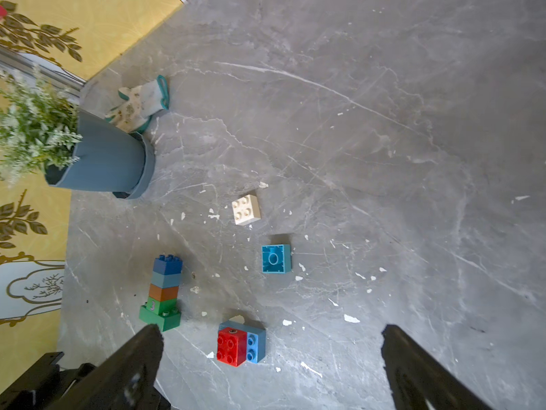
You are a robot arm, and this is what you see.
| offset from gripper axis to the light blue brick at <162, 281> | Left 16.7 centimeters; down 17.3 centimeters. |
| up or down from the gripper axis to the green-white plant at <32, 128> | Up. |
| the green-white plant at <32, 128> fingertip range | 44.2 centimeters. |
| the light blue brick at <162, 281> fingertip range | 32.1 centimeters. |
